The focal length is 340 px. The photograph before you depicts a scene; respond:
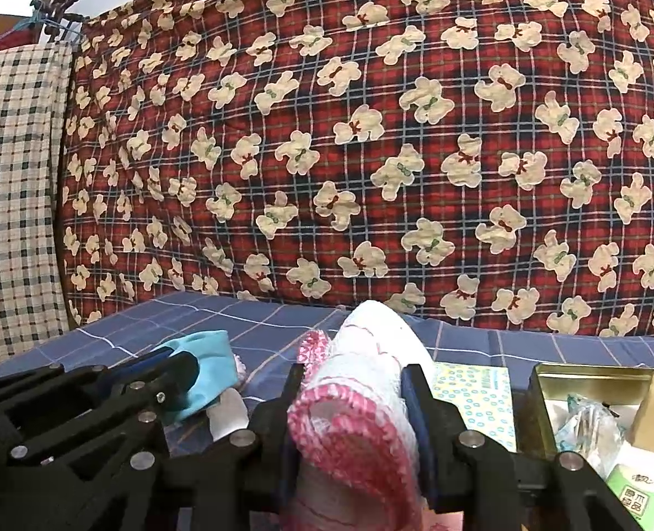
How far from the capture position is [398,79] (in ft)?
1.407

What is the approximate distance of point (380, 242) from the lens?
1.630 feet

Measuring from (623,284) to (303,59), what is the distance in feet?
2.081

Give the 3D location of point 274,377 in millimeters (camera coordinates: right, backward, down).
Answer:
(-56, -342, 118)

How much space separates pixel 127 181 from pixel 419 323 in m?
0.725

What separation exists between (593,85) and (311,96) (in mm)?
438

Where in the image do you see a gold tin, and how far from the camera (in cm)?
(593, 375), 23.1 cm

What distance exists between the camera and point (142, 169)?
0.628 metres

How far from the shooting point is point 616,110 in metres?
0.328

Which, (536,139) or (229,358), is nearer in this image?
(229,358)

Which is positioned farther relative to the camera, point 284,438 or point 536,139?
point 536,139

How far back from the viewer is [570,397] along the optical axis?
0.221 metres

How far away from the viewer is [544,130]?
0.381m

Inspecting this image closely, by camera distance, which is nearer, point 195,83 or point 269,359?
point 269,359

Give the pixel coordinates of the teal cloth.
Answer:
(207, 352)

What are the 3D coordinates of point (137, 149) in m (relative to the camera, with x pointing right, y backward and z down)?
(-0.414, -0.622, -0.254)

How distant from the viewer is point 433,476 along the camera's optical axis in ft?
0.208

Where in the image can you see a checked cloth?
(13, 215)

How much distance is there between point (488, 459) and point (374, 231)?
446 mm

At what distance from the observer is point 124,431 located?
0.277ft
